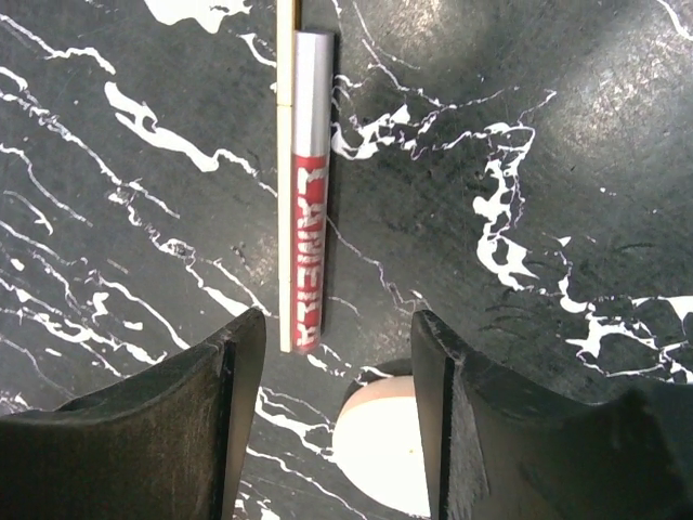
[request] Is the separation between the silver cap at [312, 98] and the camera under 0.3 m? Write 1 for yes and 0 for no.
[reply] 1
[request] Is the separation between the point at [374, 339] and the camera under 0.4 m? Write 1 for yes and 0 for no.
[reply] 1
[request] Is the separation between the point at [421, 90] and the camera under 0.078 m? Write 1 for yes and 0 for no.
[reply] 0
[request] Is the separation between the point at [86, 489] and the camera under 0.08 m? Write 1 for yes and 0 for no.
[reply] 1
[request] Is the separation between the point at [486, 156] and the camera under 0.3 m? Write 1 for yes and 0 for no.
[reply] 1
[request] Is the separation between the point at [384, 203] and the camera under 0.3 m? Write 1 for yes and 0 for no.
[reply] 1
